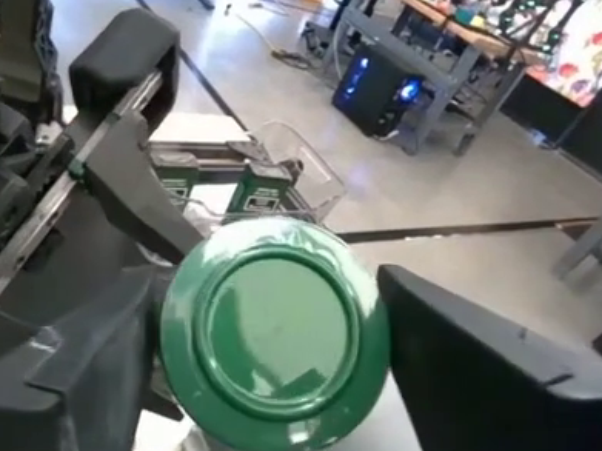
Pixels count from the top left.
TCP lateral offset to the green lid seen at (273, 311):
3 millimeters to the left
